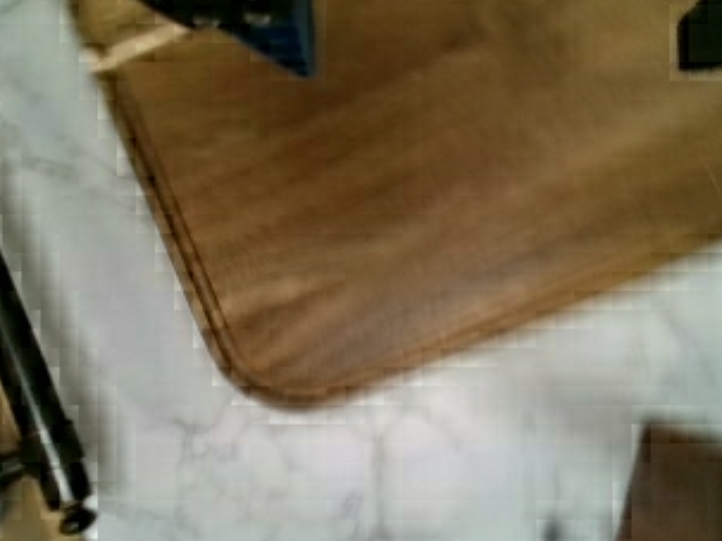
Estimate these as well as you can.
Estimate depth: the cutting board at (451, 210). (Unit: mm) It's about 403 mm away.
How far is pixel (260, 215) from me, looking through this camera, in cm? Close to 40.8 cm.
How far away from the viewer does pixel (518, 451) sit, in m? Its depth is about 0.409 m.
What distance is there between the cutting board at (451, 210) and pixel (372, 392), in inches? 4.3 in
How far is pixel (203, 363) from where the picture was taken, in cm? 41.9 cm from the camera.
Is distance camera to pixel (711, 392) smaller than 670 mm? Yes
